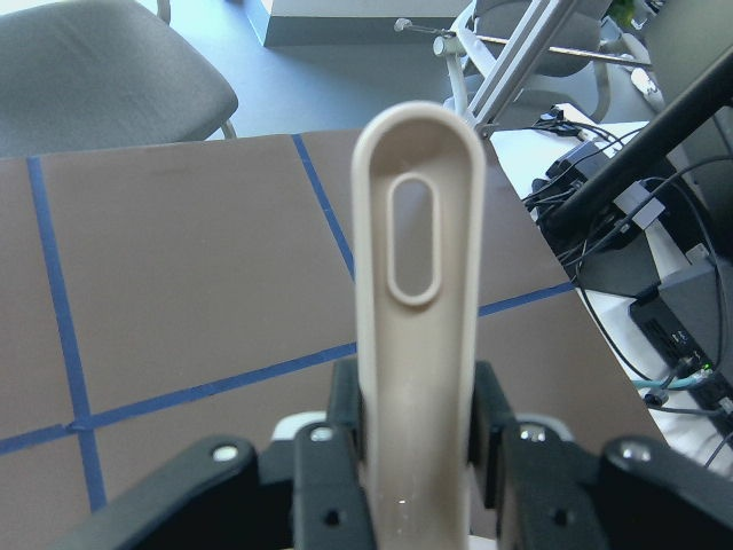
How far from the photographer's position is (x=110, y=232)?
0.441 m

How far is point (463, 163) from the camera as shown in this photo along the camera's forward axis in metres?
0.137

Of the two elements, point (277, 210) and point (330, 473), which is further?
point (277, 210)

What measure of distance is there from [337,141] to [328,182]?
0.062m

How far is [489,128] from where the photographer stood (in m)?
0.600

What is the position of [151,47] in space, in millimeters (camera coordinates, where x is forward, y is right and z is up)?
(1010, -420, 432)

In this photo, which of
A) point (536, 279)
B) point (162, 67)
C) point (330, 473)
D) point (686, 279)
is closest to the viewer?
point (330, 473)

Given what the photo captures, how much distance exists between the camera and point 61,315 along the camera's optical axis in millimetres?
394

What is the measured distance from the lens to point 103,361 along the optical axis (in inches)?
15.18

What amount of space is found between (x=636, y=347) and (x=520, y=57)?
368 mm

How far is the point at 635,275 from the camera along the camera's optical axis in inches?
27.68

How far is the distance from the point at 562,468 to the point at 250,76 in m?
1.742

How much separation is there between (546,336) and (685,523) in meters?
0.454

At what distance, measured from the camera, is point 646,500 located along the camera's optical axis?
0.097 meters

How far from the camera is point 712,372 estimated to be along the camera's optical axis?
2.009 feet

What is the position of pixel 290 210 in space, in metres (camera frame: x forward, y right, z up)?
(0.508, -0.078, 0.061)

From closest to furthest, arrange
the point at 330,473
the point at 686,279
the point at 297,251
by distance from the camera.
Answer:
the point at 330,473, the point at 297,251, the point at 686,279

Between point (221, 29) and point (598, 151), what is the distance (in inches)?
56.33

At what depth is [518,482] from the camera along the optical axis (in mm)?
91

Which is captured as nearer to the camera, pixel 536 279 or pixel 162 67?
pixel 536 279

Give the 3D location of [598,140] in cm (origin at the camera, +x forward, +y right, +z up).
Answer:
(80.6, 34.5, 20.3)

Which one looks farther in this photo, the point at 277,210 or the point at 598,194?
the point at 598,194

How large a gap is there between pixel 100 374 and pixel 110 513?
1.099 ft
